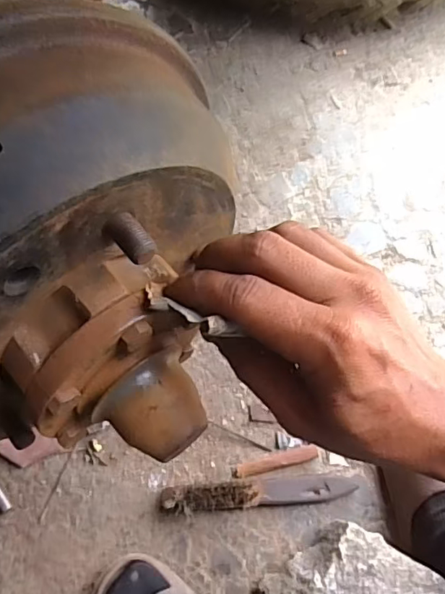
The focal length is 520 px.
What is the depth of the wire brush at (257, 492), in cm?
64.7
